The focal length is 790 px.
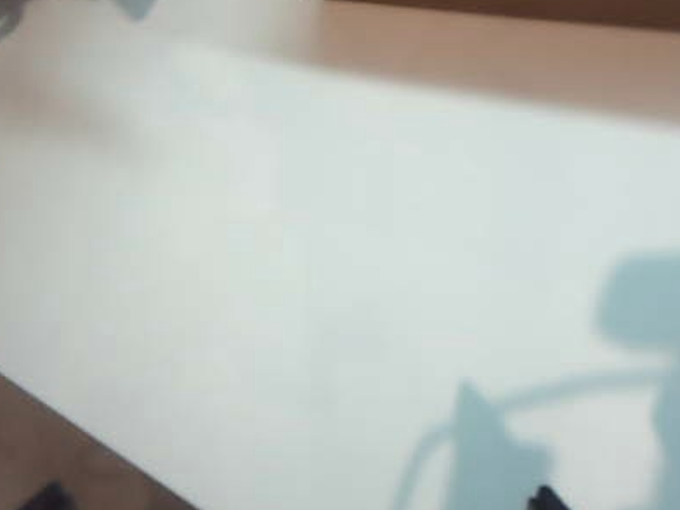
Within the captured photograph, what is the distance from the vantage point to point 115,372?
34.0 cm

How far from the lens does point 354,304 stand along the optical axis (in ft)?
0.947

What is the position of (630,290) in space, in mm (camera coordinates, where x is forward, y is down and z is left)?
(241, 11, -90)

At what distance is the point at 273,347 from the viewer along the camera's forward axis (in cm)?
30.3

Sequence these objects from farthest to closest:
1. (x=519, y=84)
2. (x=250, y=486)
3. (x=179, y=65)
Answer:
(x=179, y=65), (x=250, y=486), (x=519, y=84)

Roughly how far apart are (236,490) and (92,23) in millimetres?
238

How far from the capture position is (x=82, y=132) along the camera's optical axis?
381 millimetres

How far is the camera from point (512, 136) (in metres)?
0.270

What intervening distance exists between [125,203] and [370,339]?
0.140m

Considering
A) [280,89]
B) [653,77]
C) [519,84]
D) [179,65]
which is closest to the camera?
[653,77]

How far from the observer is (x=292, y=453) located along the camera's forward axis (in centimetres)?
29.0

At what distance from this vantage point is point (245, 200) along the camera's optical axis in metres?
0.324

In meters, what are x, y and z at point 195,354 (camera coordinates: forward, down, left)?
(0.320, 0.040, 0.058)

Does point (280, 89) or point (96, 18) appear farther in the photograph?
point (96, 18)

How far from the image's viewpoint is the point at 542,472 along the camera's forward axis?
9.63 inches

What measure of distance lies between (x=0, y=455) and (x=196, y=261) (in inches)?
45.69

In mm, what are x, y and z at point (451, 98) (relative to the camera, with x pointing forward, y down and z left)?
(285, -58, -41)

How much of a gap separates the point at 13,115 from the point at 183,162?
0.400ft

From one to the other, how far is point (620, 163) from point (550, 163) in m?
0.023

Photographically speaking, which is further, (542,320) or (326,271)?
(326,271)

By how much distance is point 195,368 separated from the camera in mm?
319

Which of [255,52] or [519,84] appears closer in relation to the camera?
[519,84]
